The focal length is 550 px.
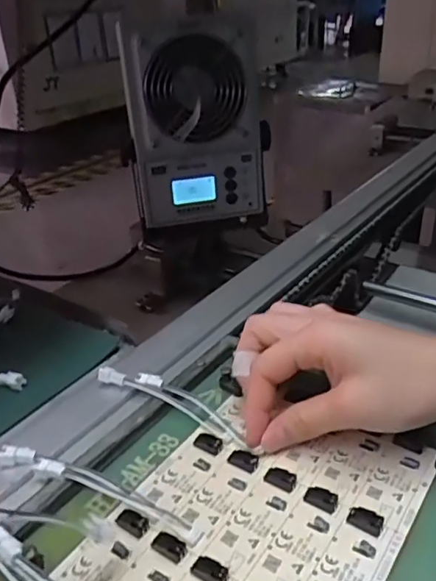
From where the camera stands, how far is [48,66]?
104.36 inches

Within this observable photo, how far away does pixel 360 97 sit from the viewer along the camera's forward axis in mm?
1618

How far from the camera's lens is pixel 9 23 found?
2.417 m

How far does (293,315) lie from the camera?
12.99 inches

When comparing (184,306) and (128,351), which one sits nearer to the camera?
(128,351)

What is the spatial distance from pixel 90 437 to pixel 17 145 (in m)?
2.246

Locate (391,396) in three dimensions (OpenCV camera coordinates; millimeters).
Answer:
(90, 55, 284)

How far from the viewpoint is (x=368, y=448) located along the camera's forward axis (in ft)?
1.046

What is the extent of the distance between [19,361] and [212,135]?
324mm

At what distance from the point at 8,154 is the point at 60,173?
0.220m

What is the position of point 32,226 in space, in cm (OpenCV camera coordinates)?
(-84.4, -29.2, 253.1)

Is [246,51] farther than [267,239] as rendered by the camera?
No

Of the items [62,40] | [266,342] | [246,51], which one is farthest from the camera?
[62,40]

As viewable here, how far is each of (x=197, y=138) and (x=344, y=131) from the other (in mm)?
571

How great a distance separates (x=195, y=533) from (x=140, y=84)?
47.3 centimetres

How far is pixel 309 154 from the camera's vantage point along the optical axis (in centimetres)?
170.5

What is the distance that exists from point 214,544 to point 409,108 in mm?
1189

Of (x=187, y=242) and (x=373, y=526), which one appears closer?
(x=373, y=526)

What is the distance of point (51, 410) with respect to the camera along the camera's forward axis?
0.357m

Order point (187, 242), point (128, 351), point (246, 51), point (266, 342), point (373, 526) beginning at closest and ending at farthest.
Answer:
1. point (373, 526)
2. point (266, 342)
3. point (128, 351)
4. point (246, 51)
5. point (187, 242)

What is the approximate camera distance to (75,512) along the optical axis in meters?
0.287

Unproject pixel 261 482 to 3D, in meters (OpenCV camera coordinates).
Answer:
(0.024, 0.104, 0.298)

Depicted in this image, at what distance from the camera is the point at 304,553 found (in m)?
0.262
